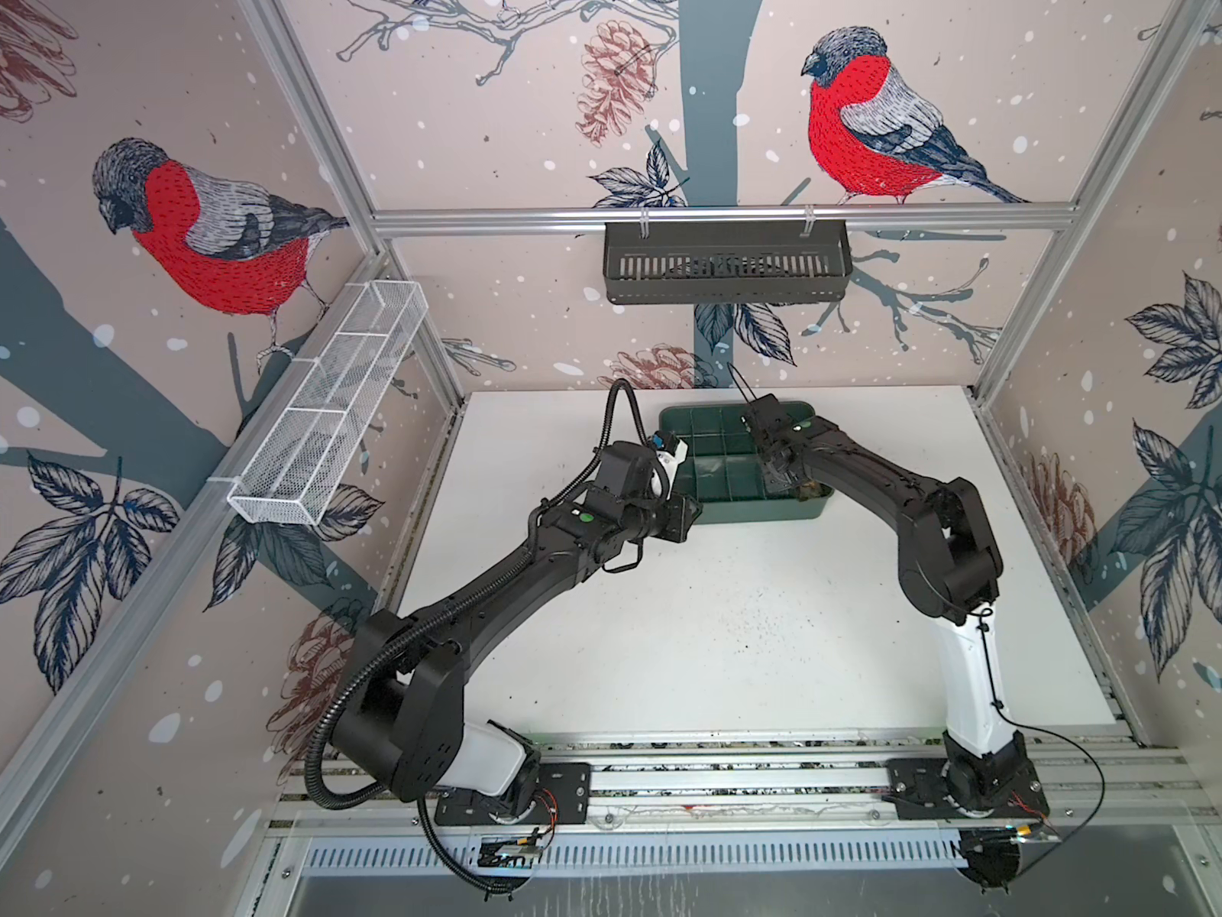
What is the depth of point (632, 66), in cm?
80.4
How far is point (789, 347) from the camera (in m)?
1.194
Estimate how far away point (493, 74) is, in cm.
80.9
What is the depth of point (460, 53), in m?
0.781
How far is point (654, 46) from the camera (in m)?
0.790
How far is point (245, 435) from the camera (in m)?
0.687
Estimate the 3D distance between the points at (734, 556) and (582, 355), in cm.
54.2
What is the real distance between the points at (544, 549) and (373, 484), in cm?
59.1
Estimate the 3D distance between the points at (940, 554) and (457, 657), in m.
0.460
